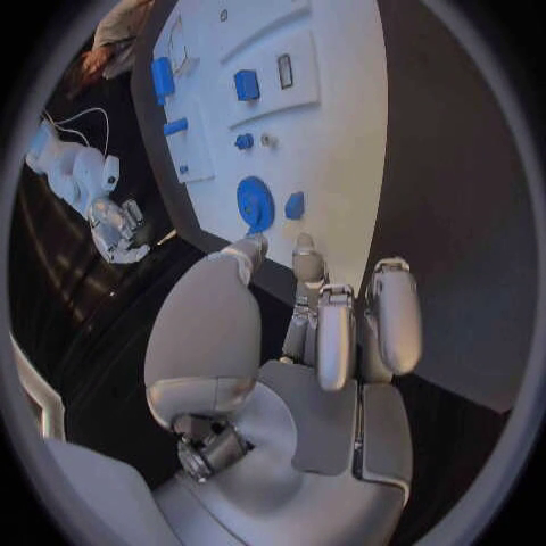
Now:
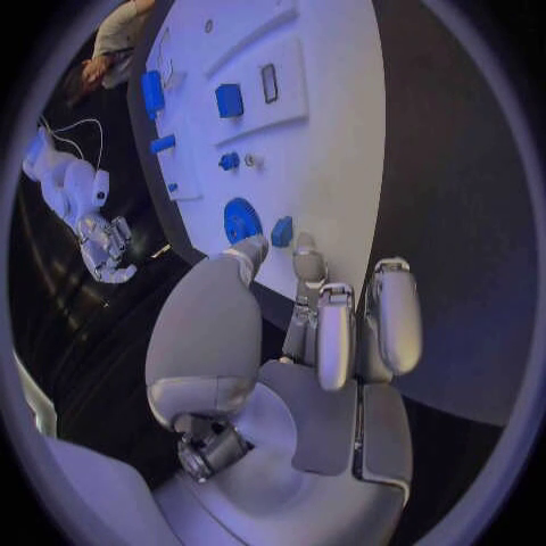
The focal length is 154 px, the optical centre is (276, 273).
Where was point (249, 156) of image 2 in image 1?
[265, 136]
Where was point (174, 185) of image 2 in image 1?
[185, 168]
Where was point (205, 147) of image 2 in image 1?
[219, 129]
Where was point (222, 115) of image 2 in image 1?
[240, 98]
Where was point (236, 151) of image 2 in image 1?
[250, 132]
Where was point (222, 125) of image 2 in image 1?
[237, 108]
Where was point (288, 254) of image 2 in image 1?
[299, 228]
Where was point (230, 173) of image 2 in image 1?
[244, 153]
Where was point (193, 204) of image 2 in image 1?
[205, 184]
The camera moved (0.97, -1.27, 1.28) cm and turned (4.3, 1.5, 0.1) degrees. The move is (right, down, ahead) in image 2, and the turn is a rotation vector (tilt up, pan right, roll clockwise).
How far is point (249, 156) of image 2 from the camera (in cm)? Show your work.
In image 1: (265, 136)
Lens distortion: too large to triangulate
Depth by eye ≈ 12.0 cm
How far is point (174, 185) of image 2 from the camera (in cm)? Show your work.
In image 1: (185, 168)
Lens distortion: too large to triangulate
Depth by eye ≈ 23.3 cm
